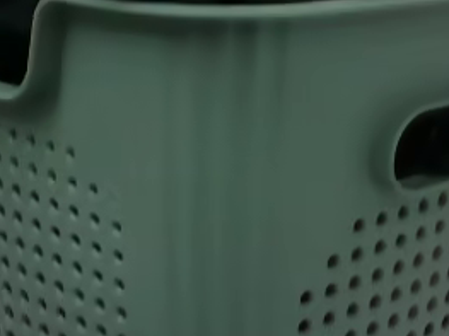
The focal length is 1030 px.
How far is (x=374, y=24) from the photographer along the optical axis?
314 mm

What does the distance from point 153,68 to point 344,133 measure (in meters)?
0.064

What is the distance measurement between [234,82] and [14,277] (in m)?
0.136

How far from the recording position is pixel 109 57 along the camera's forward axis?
0.313m

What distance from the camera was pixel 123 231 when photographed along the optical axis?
0.336 m

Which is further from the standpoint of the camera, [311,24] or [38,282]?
[38,282]

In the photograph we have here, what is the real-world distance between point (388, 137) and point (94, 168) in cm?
9.6

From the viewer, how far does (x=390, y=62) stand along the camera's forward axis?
32.4 cm

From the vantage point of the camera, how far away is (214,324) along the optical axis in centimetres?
33.4

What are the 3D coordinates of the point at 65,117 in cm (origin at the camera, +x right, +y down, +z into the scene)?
(-5.1, -1.7, 33.6)

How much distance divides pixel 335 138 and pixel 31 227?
118 mm

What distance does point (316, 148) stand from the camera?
0.318m

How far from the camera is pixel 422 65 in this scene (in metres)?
0.334

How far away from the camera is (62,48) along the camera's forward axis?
0.324m

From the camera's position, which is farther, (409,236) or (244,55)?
(409,236)

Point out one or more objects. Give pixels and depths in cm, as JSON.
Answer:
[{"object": "box", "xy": [197, 306], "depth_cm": 33.2}]

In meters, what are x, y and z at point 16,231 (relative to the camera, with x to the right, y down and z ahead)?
(-0.075, 0.023, 0.376)
